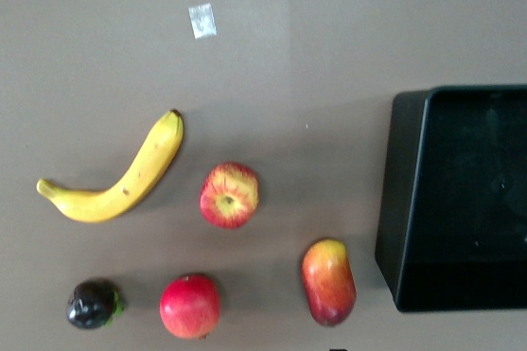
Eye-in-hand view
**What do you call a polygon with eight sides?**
A polygon with eight sides is called an octagon.

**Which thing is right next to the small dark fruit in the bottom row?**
a round red fruit

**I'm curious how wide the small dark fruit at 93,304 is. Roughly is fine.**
8 cm

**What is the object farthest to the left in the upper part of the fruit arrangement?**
a banana

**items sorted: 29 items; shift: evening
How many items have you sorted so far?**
29 items

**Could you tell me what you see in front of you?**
I see a banana, several red and yellow fruits and a small dark one lying on a grey-brown surface, with a black bin on the right.

